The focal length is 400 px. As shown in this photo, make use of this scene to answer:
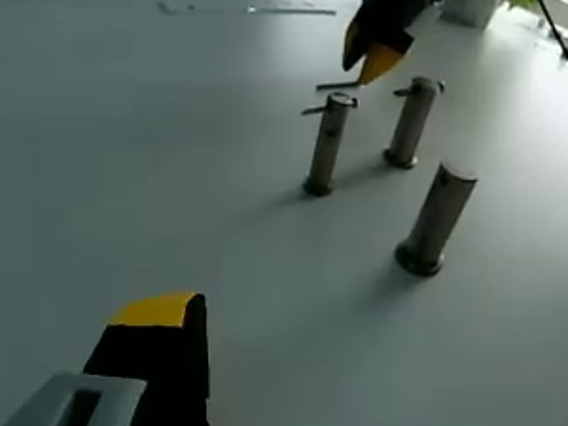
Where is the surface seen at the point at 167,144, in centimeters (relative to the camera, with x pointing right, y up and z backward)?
(-8.0, 4.1, -26.0)

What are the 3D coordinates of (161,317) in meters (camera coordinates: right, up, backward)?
(-0.035, -0.029, -0.104)

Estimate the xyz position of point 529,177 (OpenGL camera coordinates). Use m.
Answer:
(0.211, 0.026, -0.300)

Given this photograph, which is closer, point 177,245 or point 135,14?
point 177,245

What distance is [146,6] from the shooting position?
18.11 inches

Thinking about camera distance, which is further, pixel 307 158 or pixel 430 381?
pixel 307 158

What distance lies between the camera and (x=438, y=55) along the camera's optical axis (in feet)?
1.719

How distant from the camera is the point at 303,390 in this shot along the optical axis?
0.154 meters

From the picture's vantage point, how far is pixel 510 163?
31.2cm

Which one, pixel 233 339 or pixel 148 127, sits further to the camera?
pixel 148 127

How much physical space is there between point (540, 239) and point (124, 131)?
0.299m

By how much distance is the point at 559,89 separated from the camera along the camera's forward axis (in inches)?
21.27

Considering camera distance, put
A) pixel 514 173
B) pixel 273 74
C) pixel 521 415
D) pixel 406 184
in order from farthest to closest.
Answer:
pixel 273 74 > pixel 514 173 > pixel 406 184 > pixel 521 415

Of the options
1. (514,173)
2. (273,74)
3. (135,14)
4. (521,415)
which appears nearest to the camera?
(521,415)

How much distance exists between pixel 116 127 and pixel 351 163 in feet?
0.561

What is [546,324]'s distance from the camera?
0.182 meters

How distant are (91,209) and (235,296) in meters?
0.094

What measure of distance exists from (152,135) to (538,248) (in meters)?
0.274

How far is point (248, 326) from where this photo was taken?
17.4cm

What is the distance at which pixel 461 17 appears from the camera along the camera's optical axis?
2.553 feet

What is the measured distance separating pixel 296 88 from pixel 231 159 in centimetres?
13.1

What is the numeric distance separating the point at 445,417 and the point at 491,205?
0.569ft

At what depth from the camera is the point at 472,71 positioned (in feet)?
1.645
